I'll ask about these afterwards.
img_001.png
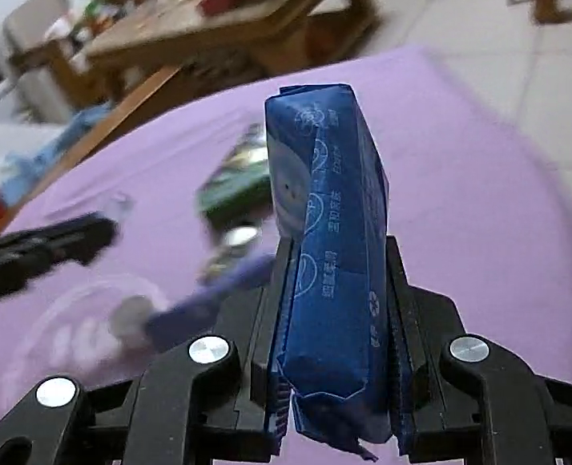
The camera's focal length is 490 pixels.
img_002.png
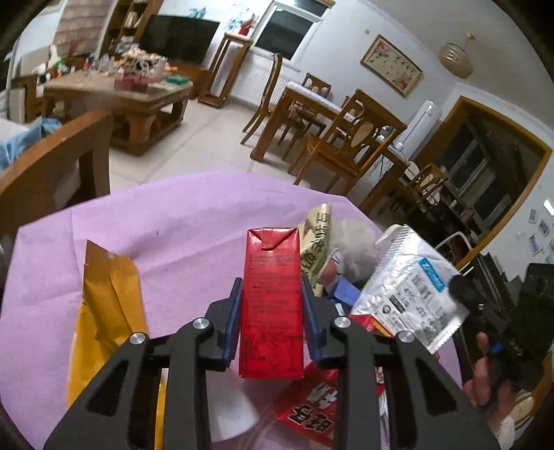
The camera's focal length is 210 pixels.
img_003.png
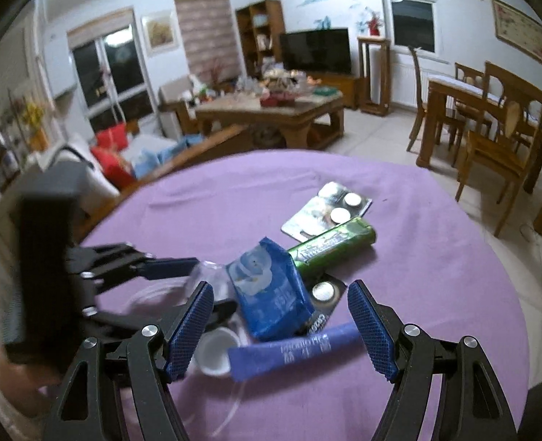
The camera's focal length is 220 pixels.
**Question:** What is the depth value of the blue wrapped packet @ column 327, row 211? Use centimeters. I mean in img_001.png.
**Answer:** 10.5 centimeters

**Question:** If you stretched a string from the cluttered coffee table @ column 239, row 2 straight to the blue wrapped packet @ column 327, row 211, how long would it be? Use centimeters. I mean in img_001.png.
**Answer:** 199.7 centimeters

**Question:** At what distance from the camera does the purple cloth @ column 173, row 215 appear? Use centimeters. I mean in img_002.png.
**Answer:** 20.2 centimeters

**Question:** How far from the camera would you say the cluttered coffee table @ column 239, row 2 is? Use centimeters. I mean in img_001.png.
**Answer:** 186.5 centimeters

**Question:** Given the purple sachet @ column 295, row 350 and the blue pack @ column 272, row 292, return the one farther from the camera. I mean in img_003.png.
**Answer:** the blue pack

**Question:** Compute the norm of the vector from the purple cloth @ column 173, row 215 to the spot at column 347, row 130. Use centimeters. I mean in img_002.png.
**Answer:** 150.2 centimeters

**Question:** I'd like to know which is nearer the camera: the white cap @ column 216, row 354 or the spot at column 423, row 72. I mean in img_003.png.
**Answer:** the white cap @ column 216, row 354

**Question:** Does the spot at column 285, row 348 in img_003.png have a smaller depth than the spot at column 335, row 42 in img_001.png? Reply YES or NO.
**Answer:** YES

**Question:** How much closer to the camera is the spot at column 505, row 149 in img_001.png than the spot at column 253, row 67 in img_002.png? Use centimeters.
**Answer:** 223.5 centimeters

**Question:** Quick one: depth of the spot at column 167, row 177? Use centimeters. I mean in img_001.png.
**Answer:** 48.4 centimeters

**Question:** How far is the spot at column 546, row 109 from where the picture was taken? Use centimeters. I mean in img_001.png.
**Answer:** 141.9 centimeters

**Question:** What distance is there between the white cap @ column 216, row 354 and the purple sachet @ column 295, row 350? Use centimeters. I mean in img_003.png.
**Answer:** 6.0 centimeters

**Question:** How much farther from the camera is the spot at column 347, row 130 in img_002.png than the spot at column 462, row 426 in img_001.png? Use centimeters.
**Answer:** 128.2 centimeters

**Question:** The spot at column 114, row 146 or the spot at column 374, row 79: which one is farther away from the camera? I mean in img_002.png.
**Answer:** the spot at column 374, row 79

